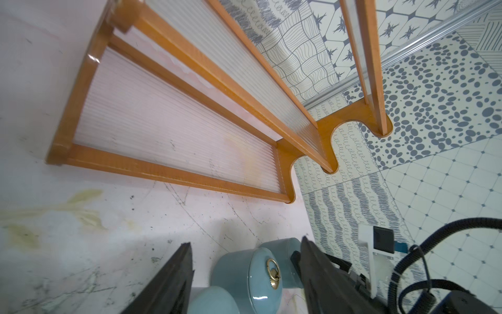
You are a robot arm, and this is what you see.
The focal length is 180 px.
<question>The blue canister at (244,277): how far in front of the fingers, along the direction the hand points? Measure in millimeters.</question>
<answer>about 68 millimetres</answer>
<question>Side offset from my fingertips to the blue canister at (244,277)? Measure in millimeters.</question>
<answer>4 millimetres left</answer>
